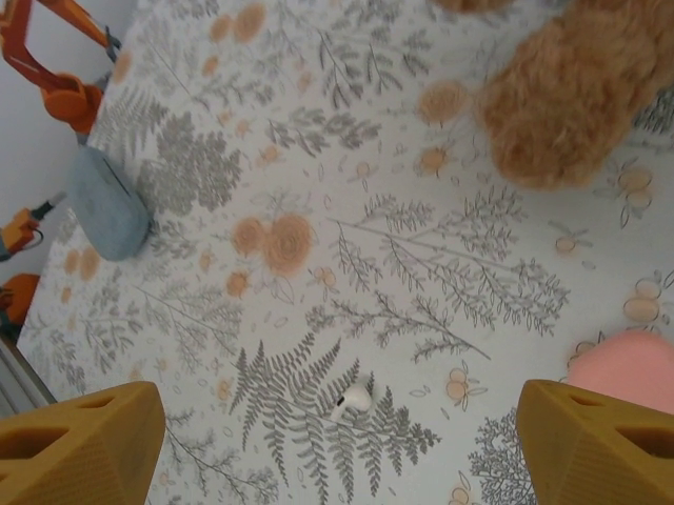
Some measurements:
Prompt: If a cord tied at the lens exactly reached the earbud at (356, 399), would it be too short for the brown plush teddy bear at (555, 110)?
Response: no

Prompt: If the brown plush teddy bear were nudged toward the picture's centre line, which way would it travel, right or left?
Response: left

Prompt: Would it be false to say the earbud at (356, 399) is to the right of the brown plush teddy bear from the camera's view?
Response: yes

Prompt: After exchanging the positions of the earbud at (356, 399) and the brown plush teddy bear, would the camera see the brown plush teddy bear as the nearer of the two?
Response: no

